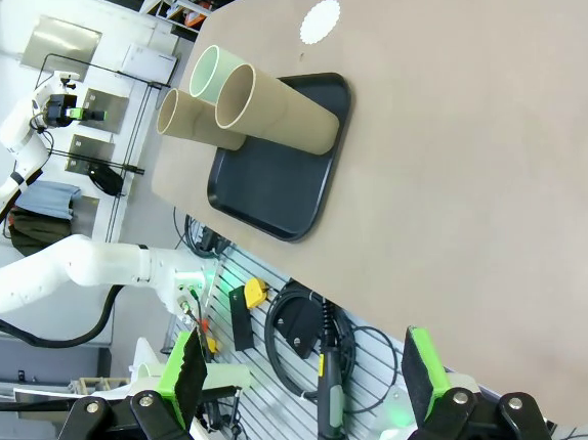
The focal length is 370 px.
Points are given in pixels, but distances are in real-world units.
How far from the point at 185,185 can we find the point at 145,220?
308.9 cm

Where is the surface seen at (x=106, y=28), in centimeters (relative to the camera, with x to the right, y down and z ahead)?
(-209.8, -217.3, 337.1)

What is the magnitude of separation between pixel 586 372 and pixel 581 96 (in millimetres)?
262

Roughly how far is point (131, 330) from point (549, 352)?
14.348 ft

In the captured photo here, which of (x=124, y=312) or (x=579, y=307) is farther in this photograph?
(x=124, y=312)

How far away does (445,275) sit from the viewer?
0.36 meters

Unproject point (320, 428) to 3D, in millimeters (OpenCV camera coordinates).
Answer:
(45, 359, 565)

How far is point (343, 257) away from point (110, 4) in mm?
4359

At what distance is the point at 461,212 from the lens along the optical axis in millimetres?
360

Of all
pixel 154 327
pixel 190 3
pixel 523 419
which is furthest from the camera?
pixel 154 327

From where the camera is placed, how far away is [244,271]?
0.89m

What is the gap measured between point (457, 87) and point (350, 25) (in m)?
0.24

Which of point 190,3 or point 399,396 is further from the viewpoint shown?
point 190,3

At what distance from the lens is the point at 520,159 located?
0.32 metres

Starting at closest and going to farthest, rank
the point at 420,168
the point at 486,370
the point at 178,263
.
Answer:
the point at 486,370
the point at 420,168
the point at 178,263

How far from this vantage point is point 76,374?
4381mm

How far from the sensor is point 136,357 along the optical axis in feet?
3.91

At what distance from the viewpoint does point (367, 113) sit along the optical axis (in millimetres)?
481

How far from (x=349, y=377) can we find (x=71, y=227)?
162.83 inches

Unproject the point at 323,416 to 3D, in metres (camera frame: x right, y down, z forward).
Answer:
(0.050, 0.335, 0.565)

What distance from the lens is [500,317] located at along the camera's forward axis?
12.13 inches

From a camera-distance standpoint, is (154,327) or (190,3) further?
(154,327)

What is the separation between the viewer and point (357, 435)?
55.6 cm
